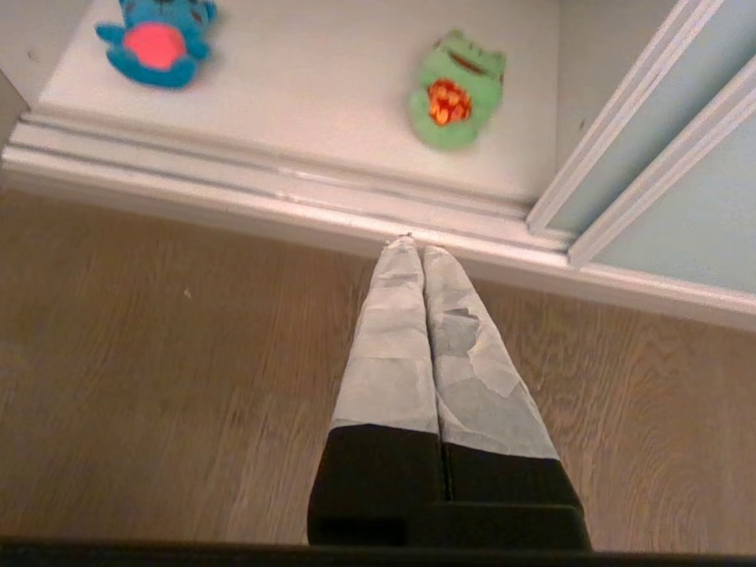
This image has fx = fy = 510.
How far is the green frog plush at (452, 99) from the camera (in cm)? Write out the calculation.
Physical span ≈ 15.8 cm
Endpoints: (429, 144), (480, 48)
Span in pixels = √((480 - 429)² + (144 - 48)²) = 109 px
Depth = focal length · physical span / span in pixels = 510 · 15.8 / 109 = 73.9 cm
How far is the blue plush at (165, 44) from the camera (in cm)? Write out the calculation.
Physical span ≈ 13.5 cm
Endpoints: (109, 44), (206, 44)
Span in pixels = 206 - 109 = 97 px
Depth = focal length · physical span / span in pixels = 510 · 13.5 / 97 = 71.0 cm
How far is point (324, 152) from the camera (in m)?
0.746
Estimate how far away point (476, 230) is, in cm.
72.9
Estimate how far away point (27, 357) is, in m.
0.685
